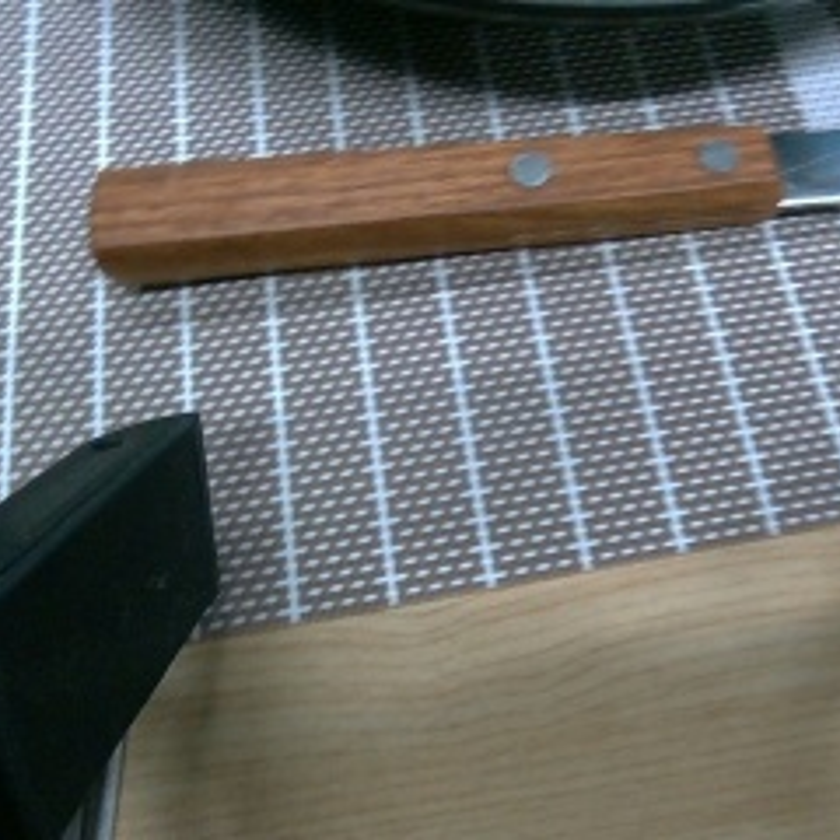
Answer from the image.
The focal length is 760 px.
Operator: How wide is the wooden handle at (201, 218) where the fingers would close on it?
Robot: Close to 14 mm.
